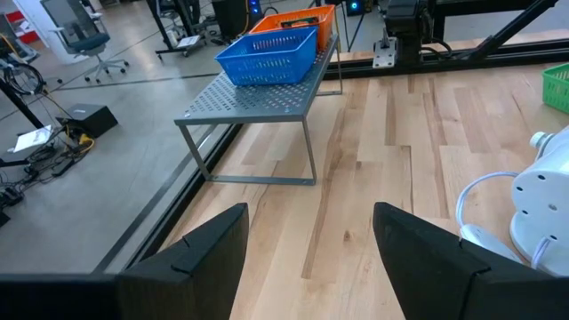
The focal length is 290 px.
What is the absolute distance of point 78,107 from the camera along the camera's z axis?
9.848 feet

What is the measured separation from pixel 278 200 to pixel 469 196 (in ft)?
0.893

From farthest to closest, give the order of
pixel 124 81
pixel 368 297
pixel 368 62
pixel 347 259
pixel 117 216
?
pixel 124 81 → pixel 117 216 → pixel 368 62 → pixel 347 259 → pixel 368 297

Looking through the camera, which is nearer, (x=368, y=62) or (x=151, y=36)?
(x=368, y=62)

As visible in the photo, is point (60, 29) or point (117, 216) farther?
point (60, 29)

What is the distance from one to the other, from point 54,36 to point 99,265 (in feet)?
12.597

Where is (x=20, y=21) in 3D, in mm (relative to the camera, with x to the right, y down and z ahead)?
(-4303, -2269, 4605)

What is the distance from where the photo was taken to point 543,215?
0.831 ft

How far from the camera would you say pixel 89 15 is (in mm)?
3581

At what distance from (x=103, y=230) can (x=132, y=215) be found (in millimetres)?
189

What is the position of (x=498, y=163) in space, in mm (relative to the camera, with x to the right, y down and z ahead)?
(313, 1, 421)

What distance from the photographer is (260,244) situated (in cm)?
40.3

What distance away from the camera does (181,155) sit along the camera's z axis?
225.0 centimetres

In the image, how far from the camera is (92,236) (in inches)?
69.77

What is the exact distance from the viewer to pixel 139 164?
2.279m

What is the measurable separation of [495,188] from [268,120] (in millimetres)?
326

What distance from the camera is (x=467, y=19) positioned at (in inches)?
36.51
